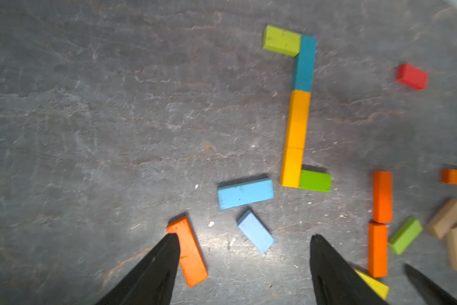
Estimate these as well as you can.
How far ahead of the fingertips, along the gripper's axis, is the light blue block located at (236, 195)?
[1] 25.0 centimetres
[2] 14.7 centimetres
[2] 14.7 centimetres
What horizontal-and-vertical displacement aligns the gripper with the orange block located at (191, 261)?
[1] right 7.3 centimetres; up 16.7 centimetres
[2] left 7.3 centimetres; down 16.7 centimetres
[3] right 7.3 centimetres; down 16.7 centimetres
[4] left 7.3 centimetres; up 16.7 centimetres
[2] left 7.3 centimetres; down 16.7 centimetres
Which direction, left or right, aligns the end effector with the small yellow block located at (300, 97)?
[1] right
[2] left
[1] right
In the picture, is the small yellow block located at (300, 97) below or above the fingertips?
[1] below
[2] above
[2] above
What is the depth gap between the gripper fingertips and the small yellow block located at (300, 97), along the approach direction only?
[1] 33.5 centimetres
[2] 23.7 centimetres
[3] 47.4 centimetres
[2] 23.7 centimetres
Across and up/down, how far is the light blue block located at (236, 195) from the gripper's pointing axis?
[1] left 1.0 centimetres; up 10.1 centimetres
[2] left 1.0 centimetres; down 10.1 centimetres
[2] left 1.0 centimetres; down 10.1 centimetres
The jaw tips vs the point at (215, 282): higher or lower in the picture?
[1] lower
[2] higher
[2] higher
